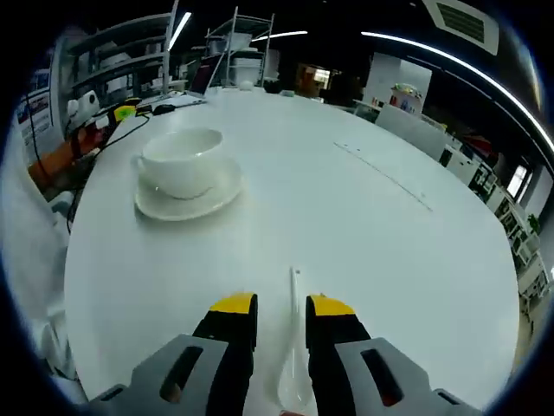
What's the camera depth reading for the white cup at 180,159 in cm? Approx. 14 cm.
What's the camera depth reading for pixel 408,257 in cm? Approx. 18 cm.
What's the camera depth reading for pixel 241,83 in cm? Approx. 117 cm.
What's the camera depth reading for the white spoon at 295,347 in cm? Approx. 11 cm.
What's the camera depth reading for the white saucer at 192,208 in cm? Approx. 18 cm.
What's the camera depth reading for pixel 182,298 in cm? Approx. 12 cm.
